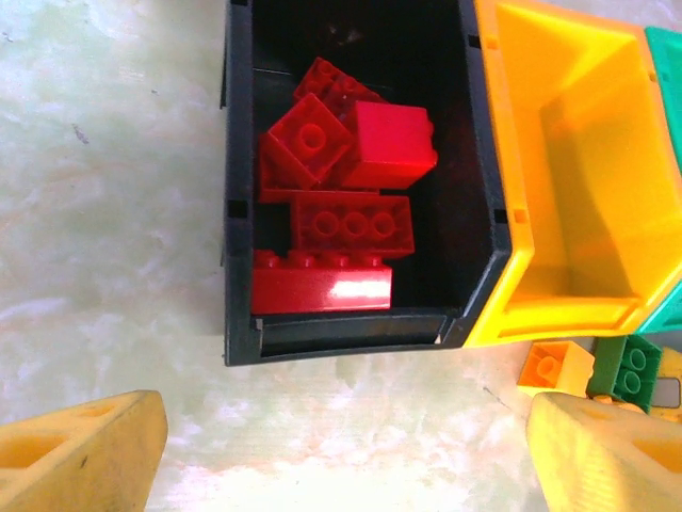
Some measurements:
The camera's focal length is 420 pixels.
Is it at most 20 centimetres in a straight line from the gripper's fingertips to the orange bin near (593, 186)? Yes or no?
no
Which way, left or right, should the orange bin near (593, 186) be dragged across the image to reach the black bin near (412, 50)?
left
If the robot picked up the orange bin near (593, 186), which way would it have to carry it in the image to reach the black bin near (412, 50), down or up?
up
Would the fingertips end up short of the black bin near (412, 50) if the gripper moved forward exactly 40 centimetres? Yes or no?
no
